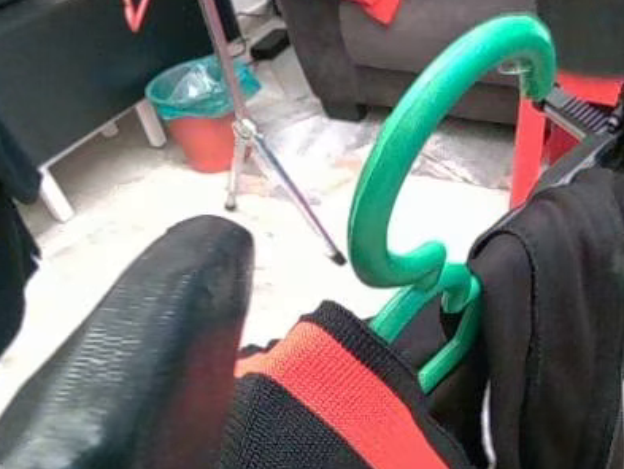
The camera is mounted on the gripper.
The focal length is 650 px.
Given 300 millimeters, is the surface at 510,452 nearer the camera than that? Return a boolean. True
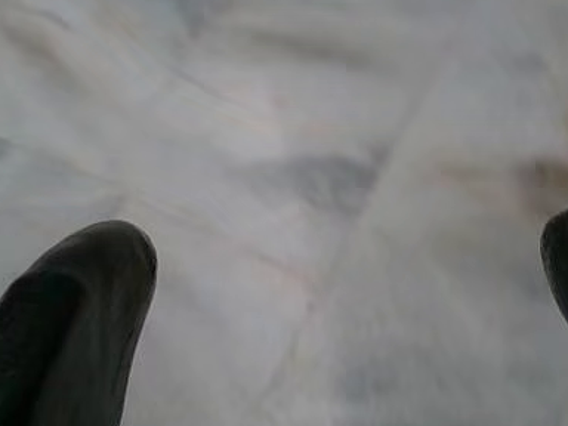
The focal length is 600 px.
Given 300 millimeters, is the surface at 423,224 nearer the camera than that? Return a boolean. False
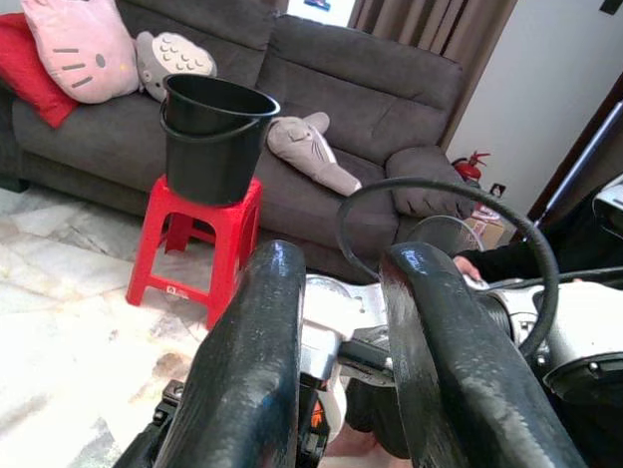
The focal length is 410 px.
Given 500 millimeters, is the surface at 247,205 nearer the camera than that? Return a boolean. False
